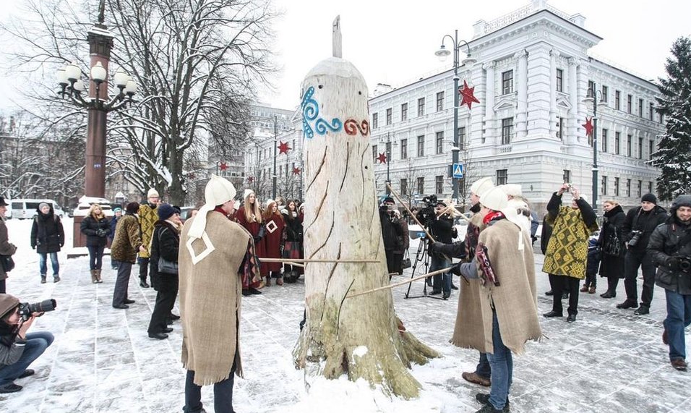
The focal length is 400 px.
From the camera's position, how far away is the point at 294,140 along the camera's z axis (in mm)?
51386

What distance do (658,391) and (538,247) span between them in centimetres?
1168

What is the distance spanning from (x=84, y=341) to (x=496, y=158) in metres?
28.8

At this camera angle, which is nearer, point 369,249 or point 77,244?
point 369,249

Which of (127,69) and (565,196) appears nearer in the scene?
(127,69)

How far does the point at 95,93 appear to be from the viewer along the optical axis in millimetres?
12027

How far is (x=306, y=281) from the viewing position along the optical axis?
3.76 metres

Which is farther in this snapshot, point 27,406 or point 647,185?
point 647,185

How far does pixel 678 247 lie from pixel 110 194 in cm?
6450

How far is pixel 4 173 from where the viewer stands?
46.4 metres

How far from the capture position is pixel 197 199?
37.5m

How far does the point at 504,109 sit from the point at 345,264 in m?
29.3

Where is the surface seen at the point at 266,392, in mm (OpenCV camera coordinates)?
(-693, 1625, 3522)

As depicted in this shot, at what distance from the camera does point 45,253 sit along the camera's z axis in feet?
28.9

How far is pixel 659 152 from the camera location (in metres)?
34.3

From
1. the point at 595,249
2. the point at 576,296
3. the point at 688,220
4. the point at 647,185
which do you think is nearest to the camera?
the point at 688,220

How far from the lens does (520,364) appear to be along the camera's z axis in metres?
4.23

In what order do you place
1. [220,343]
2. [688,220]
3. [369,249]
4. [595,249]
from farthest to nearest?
1. [595,249]
2. [688,220]
3. [369,249]
4. [220,343]

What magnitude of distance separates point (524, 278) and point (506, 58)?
30.2m

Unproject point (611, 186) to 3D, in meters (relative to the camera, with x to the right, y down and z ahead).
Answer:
(22.29, -1.69, 33.80)

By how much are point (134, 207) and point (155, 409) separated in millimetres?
4968

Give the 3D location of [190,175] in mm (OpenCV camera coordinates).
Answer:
(-8725, -1747, 22676)

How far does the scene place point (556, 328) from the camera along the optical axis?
5.60m
